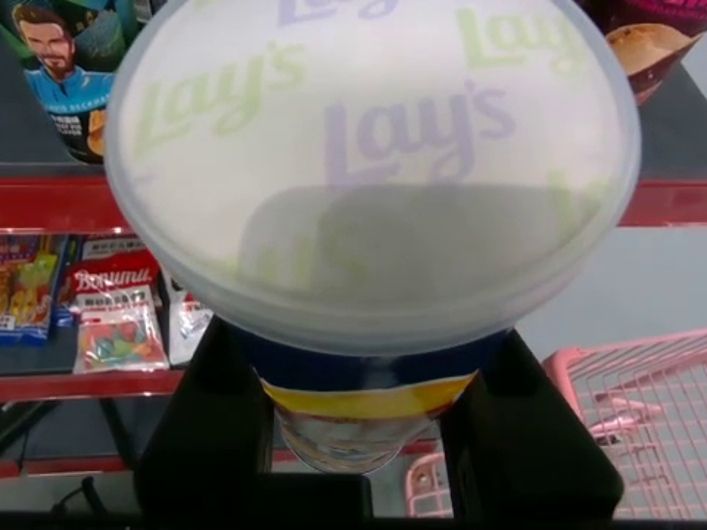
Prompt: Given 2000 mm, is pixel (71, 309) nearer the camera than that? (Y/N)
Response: Y

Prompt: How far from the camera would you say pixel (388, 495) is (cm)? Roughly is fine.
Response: 112 cm

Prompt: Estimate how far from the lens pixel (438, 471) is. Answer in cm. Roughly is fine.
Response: 106 cm

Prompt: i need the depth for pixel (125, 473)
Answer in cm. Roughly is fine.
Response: 97 cm

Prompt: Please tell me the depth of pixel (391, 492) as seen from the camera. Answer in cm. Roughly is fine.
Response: 112 cm

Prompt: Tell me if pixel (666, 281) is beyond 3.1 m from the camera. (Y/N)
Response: N

